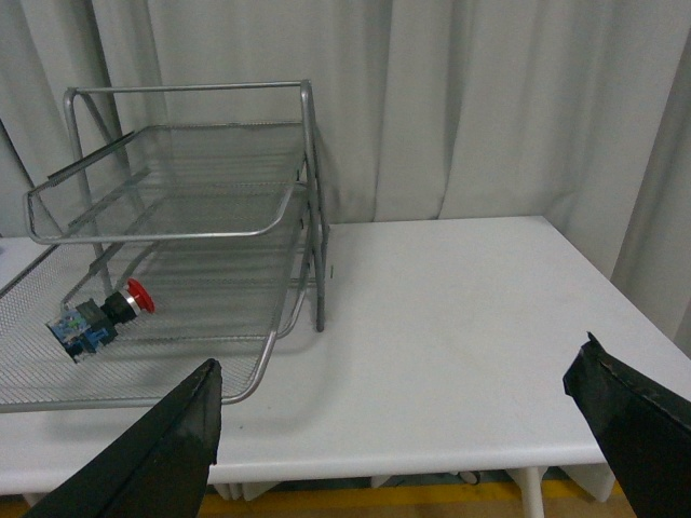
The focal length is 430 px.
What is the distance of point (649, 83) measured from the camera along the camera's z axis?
1.951ft

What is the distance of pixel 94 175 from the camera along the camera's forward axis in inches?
21.30

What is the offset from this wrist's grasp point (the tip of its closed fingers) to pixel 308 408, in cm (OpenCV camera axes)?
(-4.5, 12.0, 32.2)

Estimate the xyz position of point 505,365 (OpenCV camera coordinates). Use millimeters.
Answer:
(175, 110, 468)

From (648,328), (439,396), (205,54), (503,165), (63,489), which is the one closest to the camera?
(63,489)

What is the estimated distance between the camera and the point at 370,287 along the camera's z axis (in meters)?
0.604

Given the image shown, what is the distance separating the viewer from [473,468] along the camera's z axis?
36.9 centimetres

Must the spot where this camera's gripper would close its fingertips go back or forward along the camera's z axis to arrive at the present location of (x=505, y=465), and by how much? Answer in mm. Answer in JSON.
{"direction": "forward", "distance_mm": 270}

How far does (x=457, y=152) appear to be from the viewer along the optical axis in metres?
0.689

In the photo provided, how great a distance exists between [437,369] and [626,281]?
0.505 metres

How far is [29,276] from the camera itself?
43.0cm

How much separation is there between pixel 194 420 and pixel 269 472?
12.64 inches

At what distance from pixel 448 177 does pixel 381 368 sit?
1.263 ft

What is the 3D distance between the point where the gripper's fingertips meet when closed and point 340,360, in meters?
0.390

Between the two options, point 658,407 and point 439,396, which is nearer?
point 658,407

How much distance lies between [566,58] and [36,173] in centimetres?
84.2

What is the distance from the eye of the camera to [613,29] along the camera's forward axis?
59.9cm

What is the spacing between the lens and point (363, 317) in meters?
0.547

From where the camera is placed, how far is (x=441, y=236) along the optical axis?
72.6 centimetres

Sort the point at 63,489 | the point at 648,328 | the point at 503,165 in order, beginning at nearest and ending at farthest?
the point at 63,489
the point at 648,328
the point at 503,165

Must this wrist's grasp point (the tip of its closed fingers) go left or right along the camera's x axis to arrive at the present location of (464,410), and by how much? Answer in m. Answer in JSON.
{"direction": "right", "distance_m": 0.107}

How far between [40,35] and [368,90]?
0.450 meters

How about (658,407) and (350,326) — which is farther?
(350,326)

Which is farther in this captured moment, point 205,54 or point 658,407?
point 205,54

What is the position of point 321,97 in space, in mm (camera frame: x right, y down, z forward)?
(-37, -249, 641)

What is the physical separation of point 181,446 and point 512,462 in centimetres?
36.5

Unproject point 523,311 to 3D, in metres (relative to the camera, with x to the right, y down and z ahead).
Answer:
(0.228, 0.061, 0.552)
